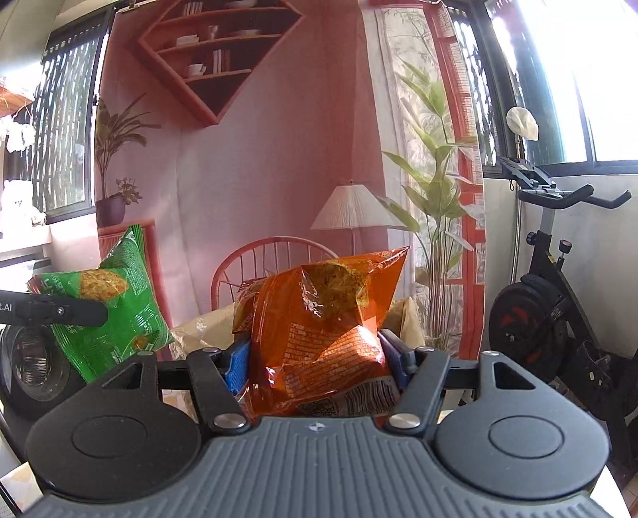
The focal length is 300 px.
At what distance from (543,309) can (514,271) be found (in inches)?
16.62

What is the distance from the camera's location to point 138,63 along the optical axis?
2.061 feet

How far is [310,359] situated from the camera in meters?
0.110

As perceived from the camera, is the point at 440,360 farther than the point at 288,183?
No

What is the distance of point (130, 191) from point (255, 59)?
511 mm

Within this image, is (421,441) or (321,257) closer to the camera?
(421,441)

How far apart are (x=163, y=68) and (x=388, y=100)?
2.242 ft

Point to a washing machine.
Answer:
(24, 371)

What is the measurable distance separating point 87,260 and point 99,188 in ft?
1.738

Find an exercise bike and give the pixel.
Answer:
(558, 303)

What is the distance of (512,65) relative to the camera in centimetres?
115.5

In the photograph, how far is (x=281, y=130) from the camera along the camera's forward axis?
0.742 m

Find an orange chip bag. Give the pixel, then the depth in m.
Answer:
(319, 319), 0.119 m

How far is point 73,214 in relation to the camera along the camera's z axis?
0.993 m

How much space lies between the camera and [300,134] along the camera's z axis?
2.469 feet

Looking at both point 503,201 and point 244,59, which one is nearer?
point 244,59

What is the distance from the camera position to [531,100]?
1.130m

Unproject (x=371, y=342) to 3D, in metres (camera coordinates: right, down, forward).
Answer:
(0.021, 0.030, 0.111)

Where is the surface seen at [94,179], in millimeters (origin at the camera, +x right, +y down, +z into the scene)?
(-648, -245, 660)

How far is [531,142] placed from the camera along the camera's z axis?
1200mm
